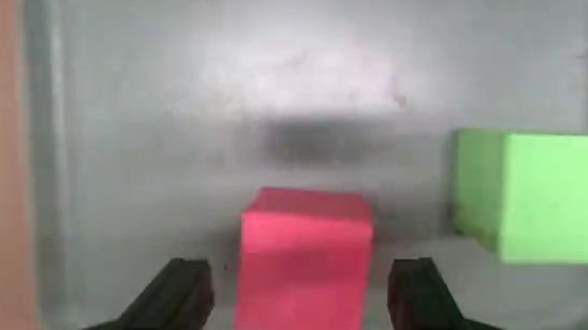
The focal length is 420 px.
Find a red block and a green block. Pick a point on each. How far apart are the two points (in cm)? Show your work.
Red block: pixel (304, 263), depth ≈ 19.4 cm
Green block: pixel (541, 193), depth ≈ 19.7 cm
Difference in the image plane ≈ 11.7 cm
Depth difference = 19.7 - 19.4 = 0.3 cm
Straight-line distance = √(difference in the image plane² + depth difference²) = √(11.7² + 0.3²) = 11.7 cm
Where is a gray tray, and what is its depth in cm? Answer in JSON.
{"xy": [306, 36], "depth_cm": 24.9}
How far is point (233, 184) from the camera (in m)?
0.254
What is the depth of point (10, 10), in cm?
24.1
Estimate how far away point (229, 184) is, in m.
0.253
